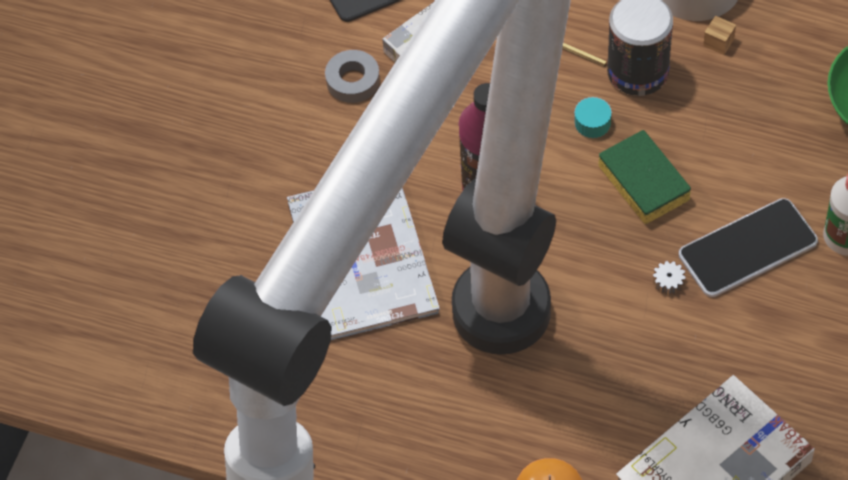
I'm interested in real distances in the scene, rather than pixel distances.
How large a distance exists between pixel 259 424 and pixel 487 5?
0.430 metres

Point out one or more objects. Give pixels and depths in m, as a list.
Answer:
- phone (747,247): 2.647 m

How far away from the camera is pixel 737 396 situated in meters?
2.521

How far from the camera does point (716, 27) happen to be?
2787mm

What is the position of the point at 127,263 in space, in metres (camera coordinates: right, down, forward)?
(-0.343, 0.027, 2.680)

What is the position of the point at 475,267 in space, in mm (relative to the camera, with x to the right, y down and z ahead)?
(56, 30, 2503)

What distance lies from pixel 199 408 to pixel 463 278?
0.329 meters

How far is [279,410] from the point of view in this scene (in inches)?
81.92

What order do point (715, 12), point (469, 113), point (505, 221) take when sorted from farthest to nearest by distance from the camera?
point (715, 12) → point (469, 113) → point (505, 221)

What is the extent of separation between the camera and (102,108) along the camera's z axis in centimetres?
279.7

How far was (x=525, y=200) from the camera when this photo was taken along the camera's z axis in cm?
240.4

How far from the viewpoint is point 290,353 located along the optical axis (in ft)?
6.576

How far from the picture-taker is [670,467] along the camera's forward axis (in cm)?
247.9

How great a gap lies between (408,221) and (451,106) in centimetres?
59.9

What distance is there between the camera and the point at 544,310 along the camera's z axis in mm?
2584

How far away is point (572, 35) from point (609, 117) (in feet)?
0.477

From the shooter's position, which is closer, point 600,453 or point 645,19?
point 600,453

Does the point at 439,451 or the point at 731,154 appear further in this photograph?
the point at 731,154
